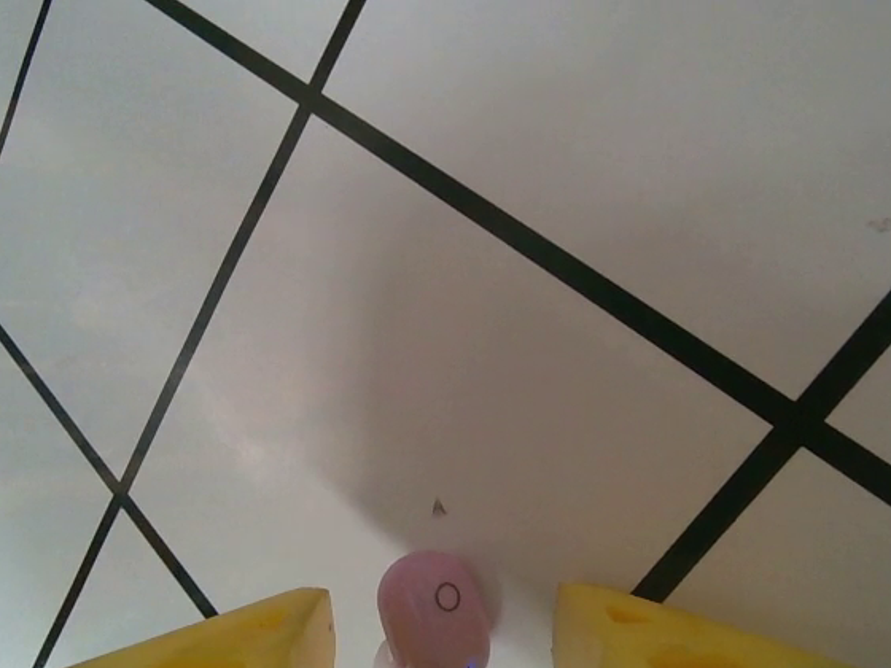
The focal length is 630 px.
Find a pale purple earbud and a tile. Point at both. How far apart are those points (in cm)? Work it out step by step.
Pale purple earbud: pixel (435, 619), depth ≈ 9.2 cm
Tile: pixel (591, 237), depth ≈ 9.2 cm
Gap across the image ≈ 6.1 cm
Depth gap = 9.2 − 9.2 = 0.0 cm
Distance = √(gap across the image² + depth gap²) = √(6.1² + 0.0²) = 6.1 cm
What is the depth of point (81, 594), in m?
0.16
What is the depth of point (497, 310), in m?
0.10
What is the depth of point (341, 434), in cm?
11.5
